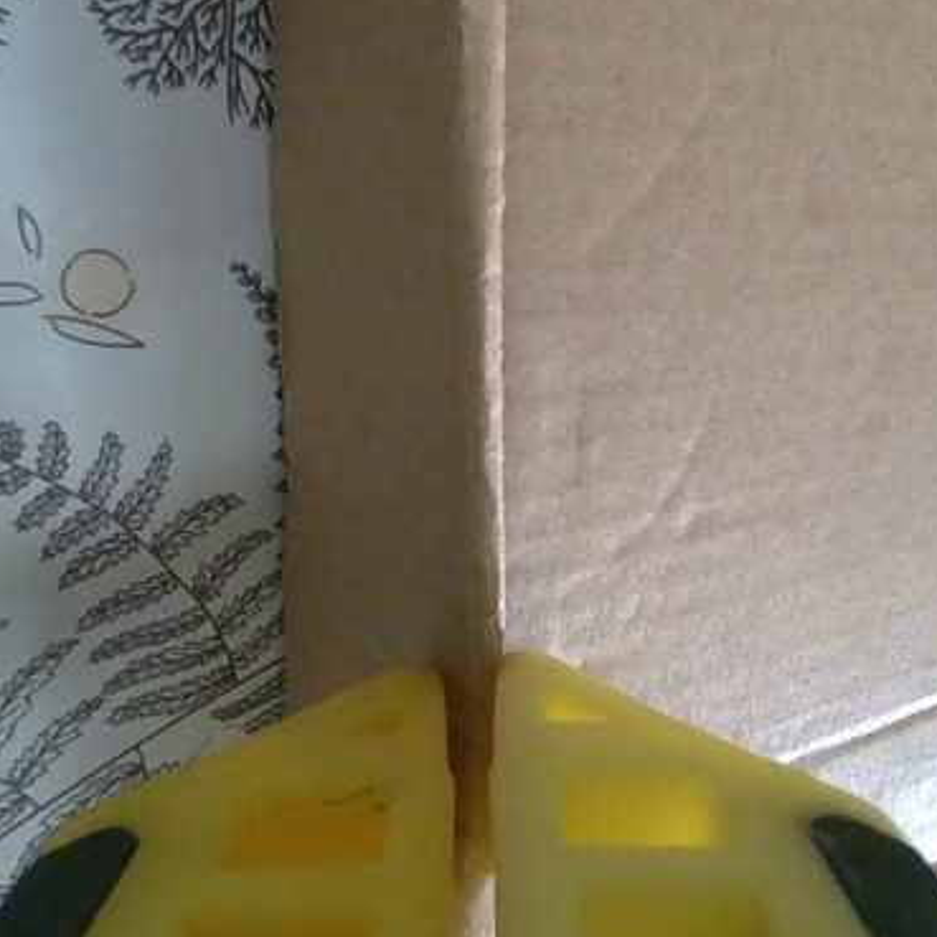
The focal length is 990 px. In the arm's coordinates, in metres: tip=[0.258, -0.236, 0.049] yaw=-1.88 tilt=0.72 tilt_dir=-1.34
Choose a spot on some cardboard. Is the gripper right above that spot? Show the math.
Cardboard: pixel (768, 158)
Where the gripper would land: (352, 642)
Offset right in the picture ≈ 0.057 m
Offset up in the picture ≈ 0.055 m
Picture right, in the arm's axes = (cos(yaw), sin(yaw)) = (cos(-1.88), sin(-1.88)) = (-0.304, -0.953)
Picture up, in the arm's axes = (-sin(yaw), cos(yaw)) = (0.953, -0.304)
Move = offset right * picture right + offset up * picture up = 0.057 * (-0.304, -0.953) + 0.055 * (0.953, -0.304) = (0.035, -0.071) m
New position = tip + move = (0.258, -0.236) + (0.035, -0.071) = (0.293, -0.307) m
Distance to move = sqrt(0.035^2 + (-0.071)^2) = 0.079 m
Lined up (within 0.02 m)? 0.079 >= 0.02, so no
